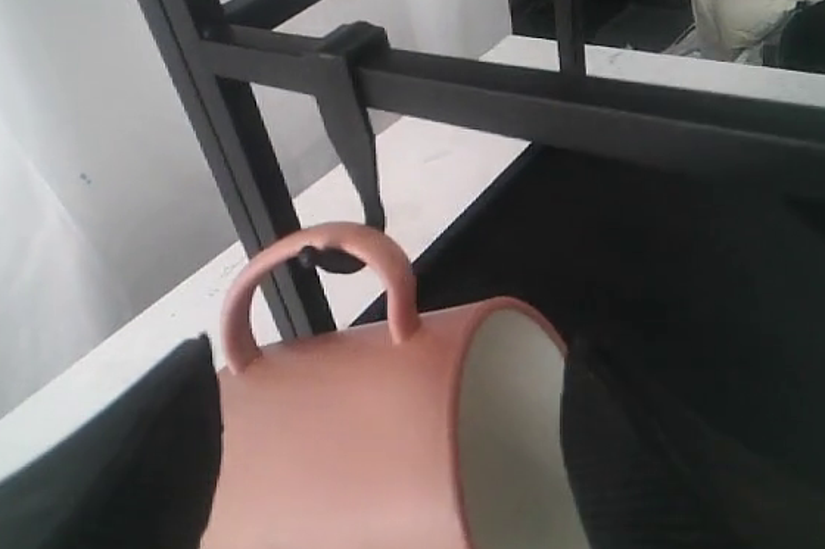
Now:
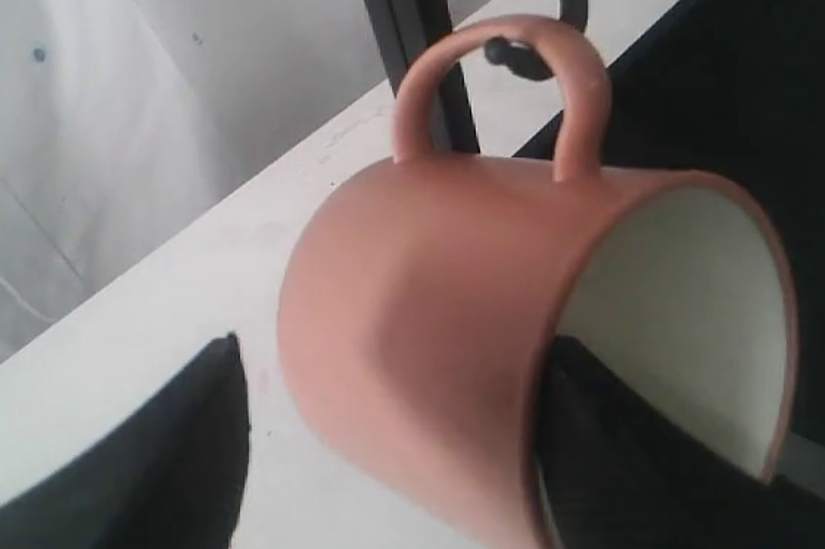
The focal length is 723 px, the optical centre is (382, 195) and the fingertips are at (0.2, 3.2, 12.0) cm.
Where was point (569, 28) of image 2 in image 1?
[372, 231]
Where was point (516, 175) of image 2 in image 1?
[358, 346]
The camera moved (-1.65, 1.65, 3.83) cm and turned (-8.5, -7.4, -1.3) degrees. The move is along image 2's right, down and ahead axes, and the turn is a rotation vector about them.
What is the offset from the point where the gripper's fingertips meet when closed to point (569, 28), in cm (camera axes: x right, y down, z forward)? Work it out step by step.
In image 1: (372, 231)
Lens distortion: small
With the camera's turn undone = (372, 231) rotated by (8.5, 7.4, 1.3) degrees = (466, 124)
Shift in x = 466 - 569 = -103 px
Pixels from centre = 466 - 382 = 84 px
Depth = (focal length * move right - pixels from centre * move ahead) / shift = (723 * (-1.65) - 84 * 3.83) / (-103) = (-1192.95 - 321.72) / (-103) = -1514.67 / (-103) = 14.7 cm
Right of the camera = (x - centre x) * depth / focal length = (569 - 382) * 14.7 / 723 = 3.8 cm
Down from the camera = (y - centre y) * depth / focal length = (28 - 195) * 14.7 / 723 = -3.4 cm
From the fingertips = (right, down, depth) - fingertips = (3.8, -3.4, 14.7) - (0.2, 3.2, 12.0) = (3.6, -6.6, 2.7) cm
Is that point where the fingertips would close? no
